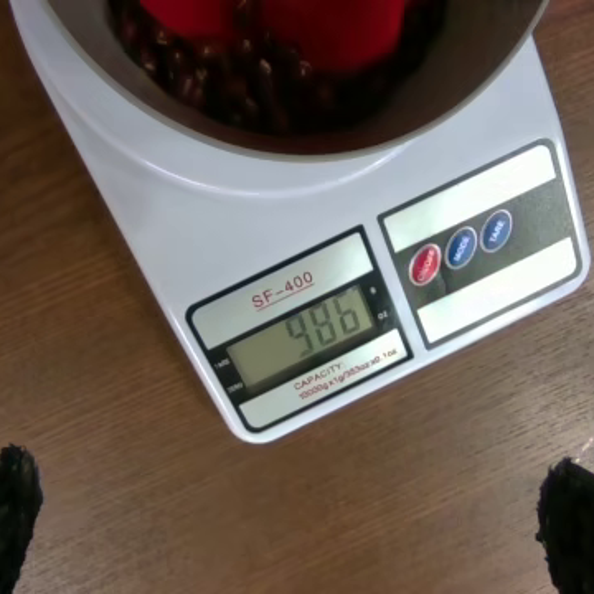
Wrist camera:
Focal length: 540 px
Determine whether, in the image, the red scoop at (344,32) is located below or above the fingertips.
Above
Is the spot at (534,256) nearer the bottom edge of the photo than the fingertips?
No
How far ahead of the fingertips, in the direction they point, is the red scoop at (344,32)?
About 97mm
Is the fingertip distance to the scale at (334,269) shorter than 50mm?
No
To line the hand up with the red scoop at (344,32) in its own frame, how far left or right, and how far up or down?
Right 13mm, up 73mm
